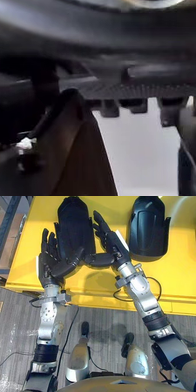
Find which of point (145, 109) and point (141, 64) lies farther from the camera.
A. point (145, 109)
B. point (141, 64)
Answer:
A.
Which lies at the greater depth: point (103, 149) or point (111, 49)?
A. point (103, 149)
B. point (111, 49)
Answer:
A.
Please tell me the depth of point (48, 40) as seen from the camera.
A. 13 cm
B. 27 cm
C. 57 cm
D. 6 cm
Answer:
D.
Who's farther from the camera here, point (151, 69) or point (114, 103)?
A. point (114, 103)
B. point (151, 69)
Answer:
A.
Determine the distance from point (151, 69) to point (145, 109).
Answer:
4 cm
